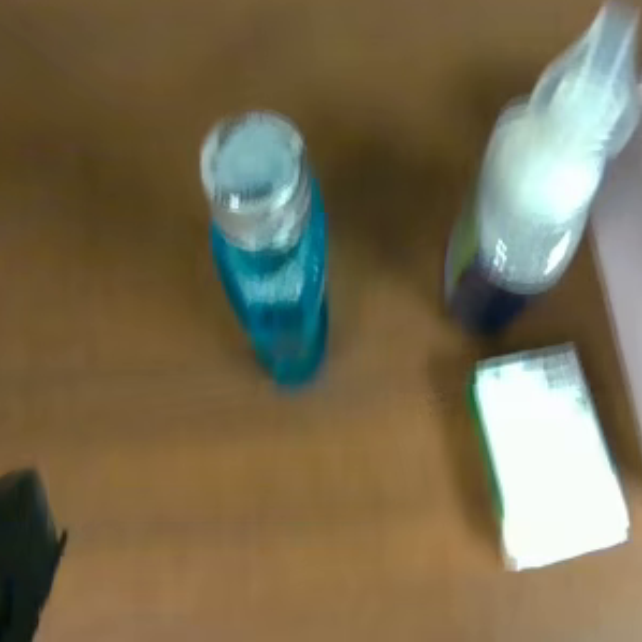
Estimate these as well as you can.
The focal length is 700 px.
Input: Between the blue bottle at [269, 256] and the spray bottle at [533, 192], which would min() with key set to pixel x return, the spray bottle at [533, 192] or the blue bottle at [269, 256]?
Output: the blue bottle
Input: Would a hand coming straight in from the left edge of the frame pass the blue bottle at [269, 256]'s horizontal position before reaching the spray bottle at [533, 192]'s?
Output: yes
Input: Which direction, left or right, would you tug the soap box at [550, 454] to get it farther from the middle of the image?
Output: right
